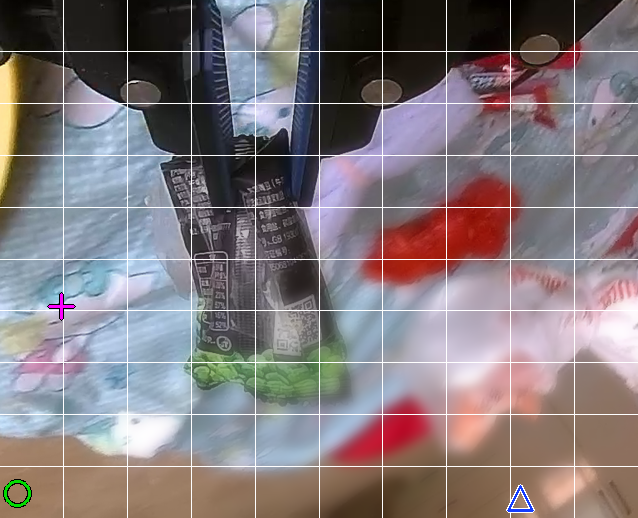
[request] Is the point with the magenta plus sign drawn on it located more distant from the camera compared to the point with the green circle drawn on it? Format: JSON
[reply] {"answer": false}
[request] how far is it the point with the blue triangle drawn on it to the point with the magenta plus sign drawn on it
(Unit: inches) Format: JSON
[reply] {"answer_in": 109.4}
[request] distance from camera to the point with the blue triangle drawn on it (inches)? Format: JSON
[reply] {"answer_in": 94.8}
